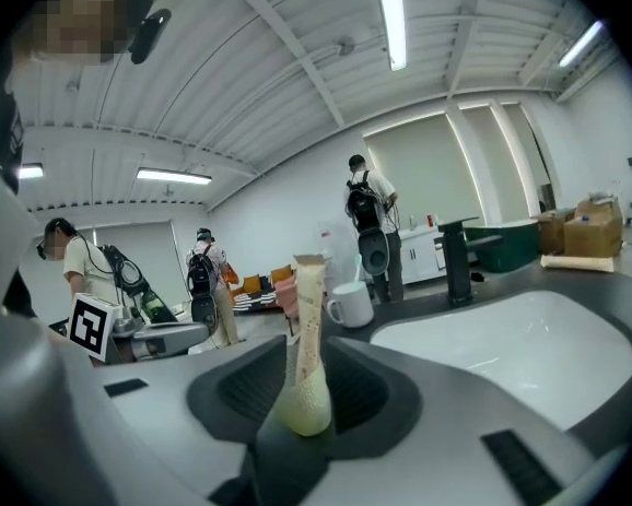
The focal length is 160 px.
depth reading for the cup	0.36 m
